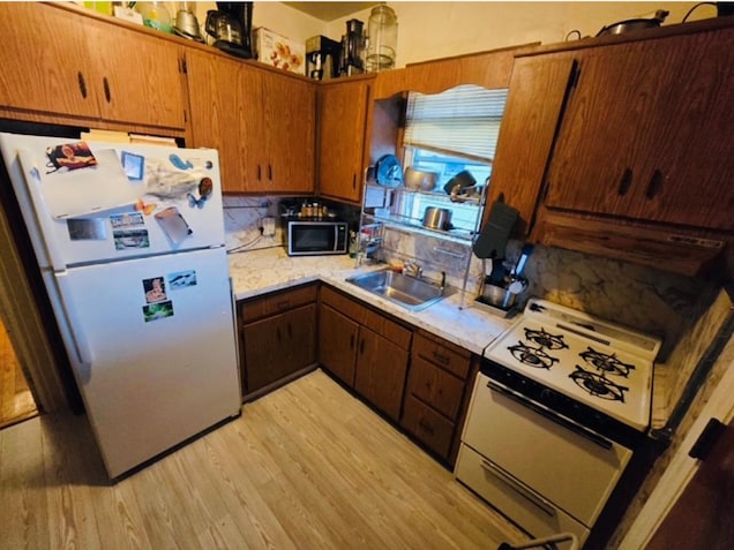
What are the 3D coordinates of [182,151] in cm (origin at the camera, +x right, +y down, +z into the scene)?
(-82, -55, 131)

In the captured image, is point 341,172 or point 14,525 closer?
point 14,525

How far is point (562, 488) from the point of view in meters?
1.20

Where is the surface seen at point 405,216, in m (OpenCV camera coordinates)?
(0.30, -0.45, 2.25)

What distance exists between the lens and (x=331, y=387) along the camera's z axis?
2.23 m

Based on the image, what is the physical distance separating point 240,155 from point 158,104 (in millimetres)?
471

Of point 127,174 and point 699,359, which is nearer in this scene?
point 699,359

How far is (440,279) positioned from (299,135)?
1467 millimetres

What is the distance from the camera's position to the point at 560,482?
120 cm

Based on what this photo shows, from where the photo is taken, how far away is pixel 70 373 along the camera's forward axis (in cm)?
185

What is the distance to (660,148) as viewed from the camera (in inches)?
40.9

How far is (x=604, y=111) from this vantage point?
44.3 inches

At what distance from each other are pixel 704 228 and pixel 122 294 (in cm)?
223

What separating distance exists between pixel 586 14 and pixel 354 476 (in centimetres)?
257

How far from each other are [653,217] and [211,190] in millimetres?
1838

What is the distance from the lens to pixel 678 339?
1299 mm

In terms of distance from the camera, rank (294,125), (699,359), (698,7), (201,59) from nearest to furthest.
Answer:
(699,359) < (698,7) < (201,59) < (294,125)

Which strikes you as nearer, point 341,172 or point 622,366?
point 622,366

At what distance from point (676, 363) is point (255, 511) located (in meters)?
1.98

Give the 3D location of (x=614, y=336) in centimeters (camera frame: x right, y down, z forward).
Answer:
(119, 29, 141)

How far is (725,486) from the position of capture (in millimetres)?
615

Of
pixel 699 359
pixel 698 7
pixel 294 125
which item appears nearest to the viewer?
pixel 699 359

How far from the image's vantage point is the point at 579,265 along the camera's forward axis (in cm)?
154
